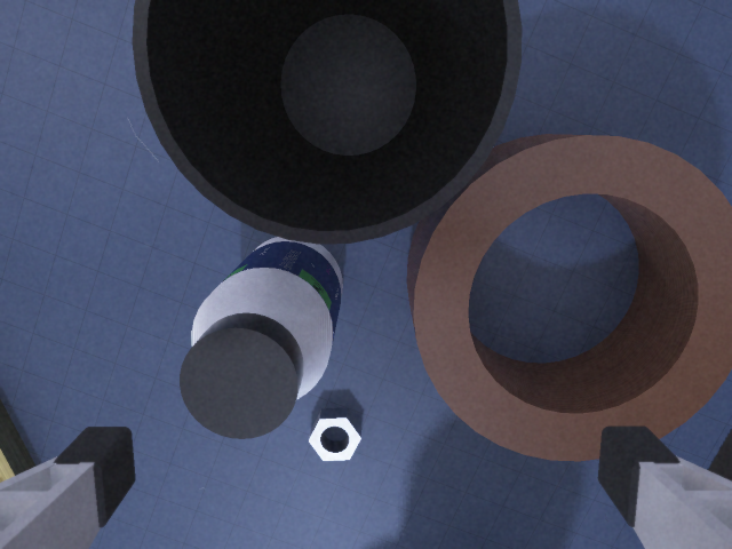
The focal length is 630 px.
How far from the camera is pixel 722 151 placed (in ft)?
0.797

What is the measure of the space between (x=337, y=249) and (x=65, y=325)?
11.9cm

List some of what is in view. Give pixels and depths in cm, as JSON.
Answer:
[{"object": "bottle", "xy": [262, 339], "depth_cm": 15.5}, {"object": "nut", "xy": [331, 446], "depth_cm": 26.8}, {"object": "cup", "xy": [327, 105], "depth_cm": 23.7}]

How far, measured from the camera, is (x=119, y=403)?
271mm

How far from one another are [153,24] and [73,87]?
129 mm

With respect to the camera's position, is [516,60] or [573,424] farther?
[573,424]

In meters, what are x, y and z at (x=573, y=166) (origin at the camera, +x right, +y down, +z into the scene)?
(0.066, -0.034, 0.198)

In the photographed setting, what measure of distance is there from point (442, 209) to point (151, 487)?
7.17 inches

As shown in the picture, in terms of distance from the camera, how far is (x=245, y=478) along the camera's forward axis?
0.278 m

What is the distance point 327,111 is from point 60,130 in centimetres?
10.6

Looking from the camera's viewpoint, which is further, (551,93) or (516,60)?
(551,93)

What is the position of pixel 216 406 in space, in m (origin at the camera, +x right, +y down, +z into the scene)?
(-0.038, 0.034, 0.159)

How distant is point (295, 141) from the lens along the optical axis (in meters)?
0.226

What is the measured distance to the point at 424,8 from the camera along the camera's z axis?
184mm

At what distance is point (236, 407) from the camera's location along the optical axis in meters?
0.159

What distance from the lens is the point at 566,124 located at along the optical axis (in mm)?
241

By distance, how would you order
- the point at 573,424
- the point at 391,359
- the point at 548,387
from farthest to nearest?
the point at 391,359, the point at 548,387, the point at 573,424

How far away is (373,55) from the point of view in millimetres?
233
